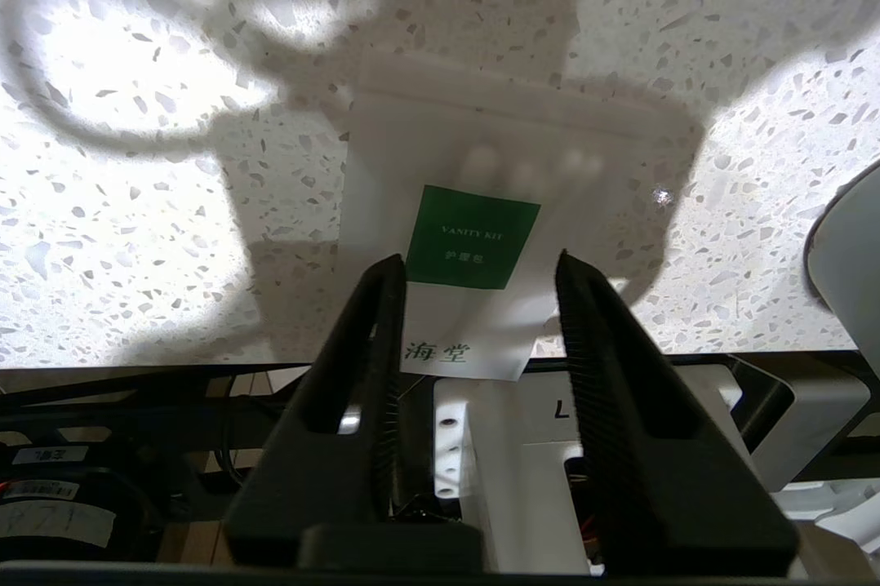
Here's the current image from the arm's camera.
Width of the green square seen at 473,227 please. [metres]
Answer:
0.031 metres
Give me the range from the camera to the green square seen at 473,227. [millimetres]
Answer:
142 millimetres
